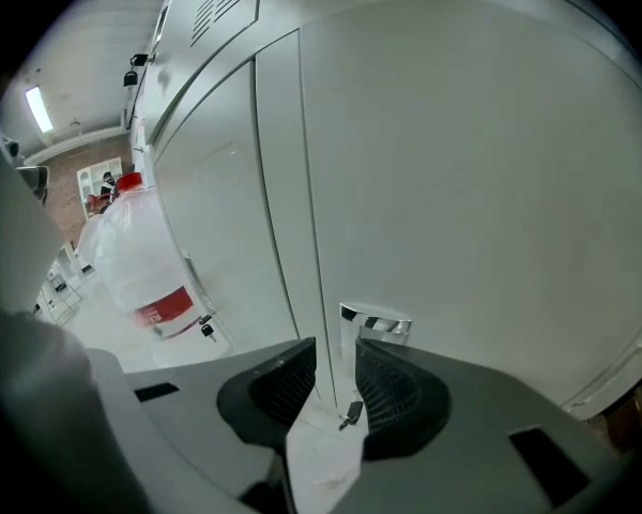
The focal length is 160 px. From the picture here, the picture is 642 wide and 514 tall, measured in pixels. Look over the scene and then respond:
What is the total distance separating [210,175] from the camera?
0.129 metres

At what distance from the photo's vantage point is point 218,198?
136 millimetres

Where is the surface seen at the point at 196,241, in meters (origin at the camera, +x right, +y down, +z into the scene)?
(-0.178, -0.022, 0.199)

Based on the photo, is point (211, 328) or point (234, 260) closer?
point (234, 260)

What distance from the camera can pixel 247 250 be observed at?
0.471ft

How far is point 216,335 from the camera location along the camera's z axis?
14.34 inches

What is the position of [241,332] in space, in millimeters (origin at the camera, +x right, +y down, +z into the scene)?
(-142, 132, 255)

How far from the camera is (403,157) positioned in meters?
0.063

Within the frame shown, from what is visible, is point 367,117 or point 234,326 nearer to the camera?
point 367,117

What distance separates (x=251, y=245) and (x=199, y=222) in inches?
3.98

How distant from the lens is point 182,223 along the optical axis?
205 mm

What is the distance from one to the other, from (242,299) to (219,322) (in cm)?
17.6

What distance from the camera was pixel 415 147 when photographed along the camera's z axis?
0.059m

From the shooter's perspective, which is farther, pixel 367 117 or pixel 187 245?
pixel 187 245

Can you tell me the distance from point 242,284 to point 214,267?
0.059 m

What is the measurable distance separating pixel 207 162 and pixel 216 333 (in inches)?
15.66

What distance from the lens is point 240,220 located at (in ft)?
0.435
